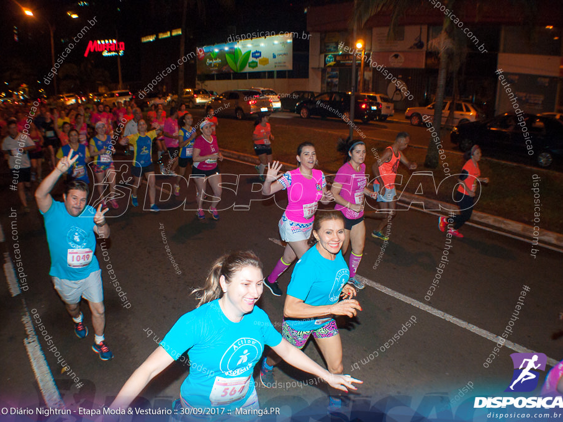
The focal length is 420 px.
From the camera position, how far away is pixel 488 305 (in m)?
5.72

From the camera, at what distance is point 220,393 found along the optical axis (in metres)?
2.57

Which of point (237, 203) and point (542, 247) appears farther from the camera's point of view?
point (237, 203)

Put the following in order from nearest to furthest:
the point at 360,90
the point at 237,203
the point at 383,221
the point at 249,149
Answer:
the point at 383,221 < the point at 237,203 < the point at 249,149 < the point at 360,90

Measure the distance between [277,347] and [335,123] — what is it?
22.8m

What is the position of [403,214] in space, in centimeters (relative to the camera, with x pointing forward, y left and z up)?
(967, -280, -8)

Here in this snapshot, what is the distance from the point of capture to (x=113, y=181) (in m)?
10.1

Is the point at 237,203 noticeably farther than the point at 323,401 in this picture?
Yes

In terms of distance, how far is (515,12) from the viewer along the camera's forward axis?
76.6 ft

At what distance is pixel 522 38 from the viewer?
24.9 metres

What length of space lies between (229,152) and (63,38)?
132ft

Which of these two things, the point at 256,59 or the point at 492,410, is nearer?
the point at 492,410

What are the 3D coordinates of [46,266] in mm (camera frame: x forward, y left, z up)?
(6805, 3849, -911)

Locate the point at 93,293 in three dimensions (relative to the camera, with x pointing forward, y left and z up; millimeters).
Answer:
(4359, 1973, -869)

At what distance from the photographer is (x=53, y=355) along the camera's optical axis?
15.1ft

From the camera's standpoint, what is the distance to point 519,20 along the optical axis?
73.7 feet

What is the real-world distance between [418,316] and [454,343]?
2.11ft

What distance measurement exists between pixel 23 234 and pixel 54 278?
4734 millimetres

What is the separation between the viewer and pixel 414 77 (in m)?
31.3

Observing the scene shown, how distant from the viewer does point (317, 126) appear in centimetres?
2283

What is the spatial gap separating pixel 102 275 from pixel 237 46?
113 ft

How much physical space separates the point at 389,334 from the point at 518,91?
85.6ft

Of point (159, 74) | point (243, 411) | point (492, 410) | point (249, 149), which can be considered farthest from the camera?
point (159, 74)
